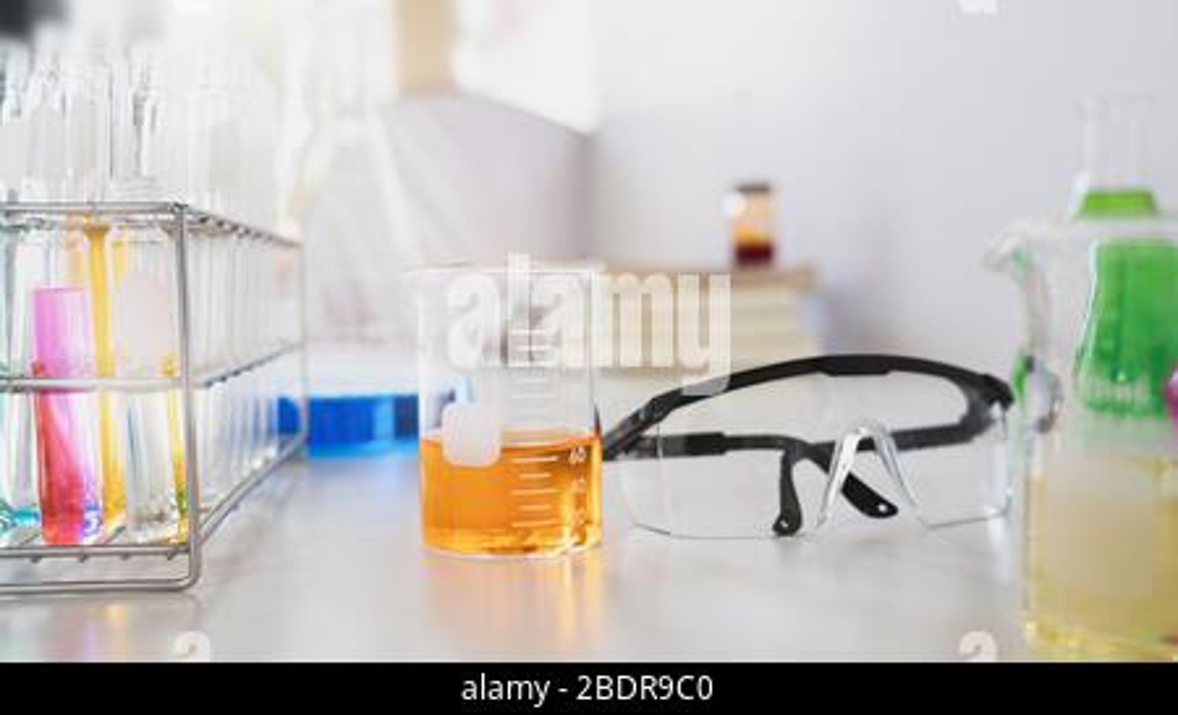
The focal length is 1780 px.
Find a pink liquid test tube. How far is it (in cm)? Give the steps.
Position in the image: (66, 417)
Edges: (61, 289), (71, 543)
Size in the image = √((71 - 61)² + (543 - 289)²) = 254 px
Real size ≈ 7.6 cm
Depth = focal length × real size / size in the image = 1780 × 7.6 / 254 = 53.3 cm
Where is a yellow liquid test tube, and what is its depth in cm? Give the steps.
Position in the image: (106, 370)
Edges: (98, 221), (113, 527)
Size in the image = √((113 - 98)² + (527 - 221)²) = 306 px
Real size ≈ 9.2 cm
Depth = focal length × real size / size in the image = 1780 × 9.2 / 306 = 53.5 cm
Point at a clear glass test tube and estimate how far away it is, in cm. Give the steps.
Position in the image: (147, 362)
Edges: (142, 229), (155, 540)
Size in the image = √((155 - 142)² + (540 - 229)²) = 311 px
Real size ≈ 9.4 cm
Depth = focal length × real size / size in the image = 1780 × 9.4 / 311 = 53.8 cm
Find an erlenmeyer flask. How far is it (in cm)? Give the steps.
Position in the image: (1113, 161)
Edges: (1111, 216), (1116, 98)
Size in the image = √((1116 - 1111)² + (216 - 98)²) = 118 px
Real size ≈ 4.4 cm
Depth = focal length × real size / size in the image = 1780 × 4.4 / 118 = 66.4 cm
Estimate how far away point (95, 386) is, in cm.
52.2
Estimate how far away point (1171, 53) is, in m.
0.665
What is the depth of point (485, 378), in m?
0.580
